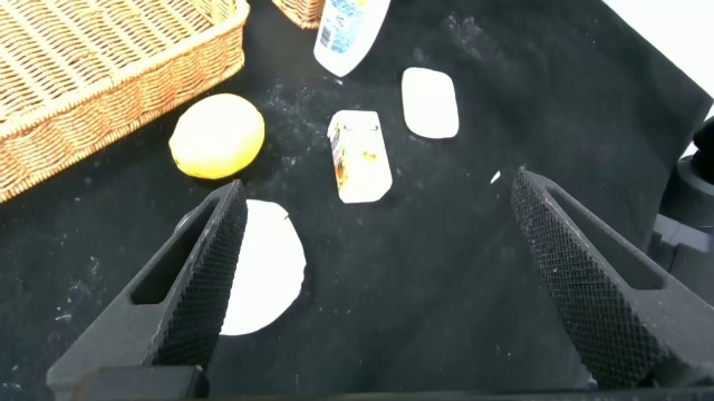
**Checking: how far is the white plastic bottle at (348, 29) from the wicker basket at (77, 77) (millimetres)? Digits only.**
250

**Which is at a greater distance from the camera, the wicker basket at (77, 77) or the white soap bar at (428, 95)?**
white soap bar

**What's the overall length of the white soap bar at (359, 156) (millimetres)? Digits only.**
87

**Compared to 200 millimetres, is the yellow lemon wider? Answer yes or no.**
no

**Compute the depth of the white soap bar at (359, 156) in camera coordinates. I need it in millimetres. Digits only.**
327

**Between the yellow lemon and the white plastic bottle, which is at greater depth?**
white plastic bottle

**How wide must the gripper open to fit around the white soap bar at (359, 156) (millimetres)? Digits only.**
50

